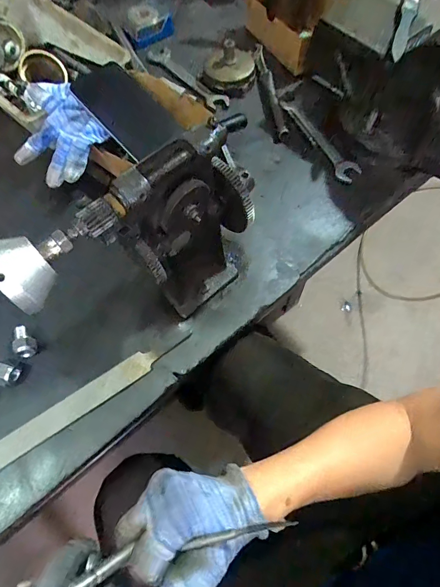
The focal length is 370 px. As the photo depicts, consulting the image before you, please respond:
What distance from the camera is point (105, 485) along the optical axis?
49.7 centimetres

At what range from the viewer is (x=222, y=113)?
0.541 m

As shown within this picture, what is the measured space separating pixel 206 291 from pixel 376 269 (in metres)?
0.956

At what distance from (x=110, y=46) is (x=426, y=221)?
0.922 metres

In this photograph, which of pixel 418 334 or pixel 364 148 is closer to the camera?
pixel 364 148

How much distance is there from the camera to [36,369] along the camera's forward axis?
0.388 metres

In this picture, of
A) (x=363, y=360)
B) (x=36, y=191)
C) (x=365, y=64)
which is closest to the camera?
(x=365, y=64)

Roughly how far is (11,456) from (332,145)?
0.513 m

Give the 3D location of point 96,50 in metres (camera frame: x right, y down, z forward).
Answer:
(-0.175, -0.345, 0.532)

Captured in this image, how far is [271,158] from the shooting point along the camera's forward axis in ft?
1.712

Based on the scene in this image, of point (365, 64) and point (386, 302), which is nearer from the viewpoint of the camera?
point (365, 64)

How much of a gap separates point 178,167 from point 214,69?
345 millimetres

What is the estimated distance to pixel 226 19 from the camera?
26.19 inches

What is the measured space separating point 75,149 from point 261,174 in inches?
9.28

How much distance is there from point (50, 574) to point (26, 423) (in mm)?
138

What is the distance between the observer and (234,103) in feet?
1.806

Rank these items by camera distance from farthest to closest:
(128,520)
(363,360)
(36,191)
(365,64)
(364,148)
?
1. (363,360)
2. (36,191)
3. (364,148)
4. (365,64)
5. (128,520)

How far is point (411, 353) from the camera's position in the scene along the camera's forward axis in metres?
0.985

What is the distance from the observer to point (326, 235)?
0.462 metres

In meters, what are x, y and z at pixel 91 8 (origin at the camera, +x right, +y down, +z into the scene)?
(-0.206, -0.458, 0.601)

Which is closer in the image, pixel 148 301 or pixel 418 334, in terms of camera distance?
pixel 148 301

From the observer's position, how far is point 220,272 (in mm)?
420

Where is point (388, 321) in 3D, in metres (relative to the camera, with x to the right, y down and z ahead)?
(0.465, 0.076, 1.034)
